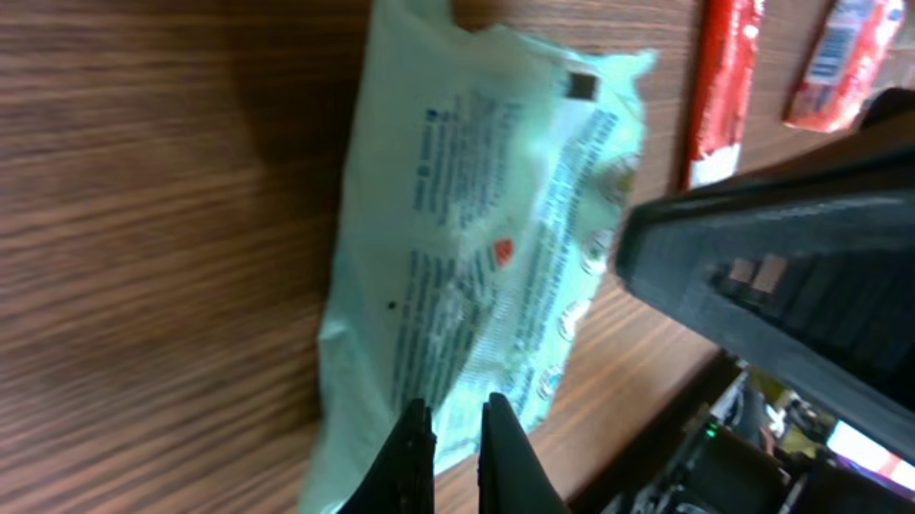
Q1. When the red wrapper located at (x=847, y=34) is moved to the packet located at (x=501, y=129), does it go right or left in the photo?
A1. left

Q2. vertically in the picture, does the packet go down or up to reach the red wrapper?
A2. up

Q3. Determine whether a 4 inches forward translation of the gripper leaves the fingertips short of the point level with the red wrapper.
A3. yep

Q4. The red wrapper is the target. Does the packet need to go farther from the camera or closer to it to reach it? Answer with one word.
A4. farther

